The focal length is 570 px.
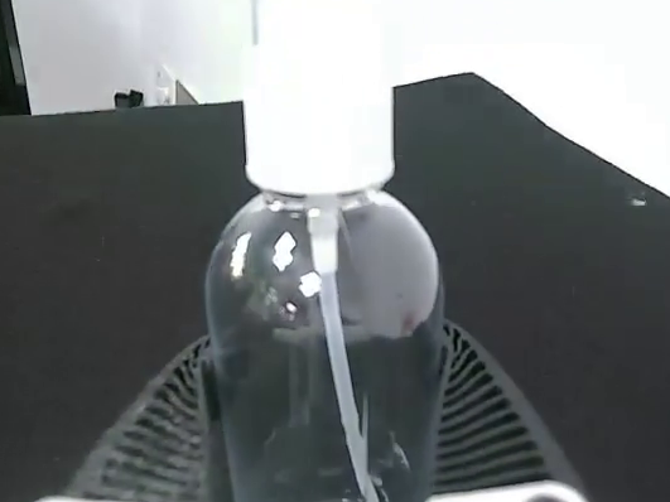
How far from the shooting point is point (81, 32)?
1.388 meters

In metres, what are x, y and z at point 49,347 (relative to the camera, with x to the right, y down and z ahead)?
(-0.091, 0.031, 0.188)

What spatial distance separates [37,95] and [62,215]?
4.798 feet

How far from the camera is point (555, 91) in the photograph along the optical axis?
421mm

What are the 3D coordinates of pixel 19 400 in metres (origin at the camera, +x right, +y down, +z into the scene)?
(-0.093, 0.044, 0.173)

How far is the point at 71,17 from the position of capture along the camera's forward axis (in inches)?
53.74

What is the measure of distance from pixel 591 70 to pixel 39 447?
394 millimetres

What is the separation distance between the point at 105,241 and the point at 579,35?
34.3 cm

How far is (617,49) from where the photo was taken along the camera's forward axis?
0.375 m

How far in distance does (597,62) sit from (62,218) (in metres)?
0.350

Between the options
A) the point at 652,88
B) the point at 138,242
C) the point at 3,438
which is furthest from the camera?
the point at 652,88

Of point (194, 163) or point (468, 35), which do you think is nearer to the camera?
point (194, 163)

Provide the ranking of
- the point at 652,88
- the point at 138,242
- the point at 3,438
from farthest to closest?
the point at 652,88, the point at 138,242, the point at 3,438

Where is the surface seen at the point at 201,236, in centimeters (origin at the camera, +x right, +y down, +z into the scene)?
(-5.4, -0.6, 23.5)

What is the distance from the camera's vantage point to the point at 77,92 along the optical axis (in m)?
1.489

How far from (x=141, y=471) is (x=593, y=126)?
39.9 centimetres

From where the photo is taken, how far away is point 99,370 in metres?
0.183

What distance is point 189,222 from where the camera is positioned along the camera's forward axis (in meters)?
0.241

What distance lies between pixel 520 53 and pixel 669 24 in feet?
0.369

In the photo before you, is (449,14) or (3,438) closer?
(3,438)

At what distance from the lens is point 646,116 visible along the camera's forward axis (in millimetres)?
368

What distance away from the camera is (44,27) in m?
1.385
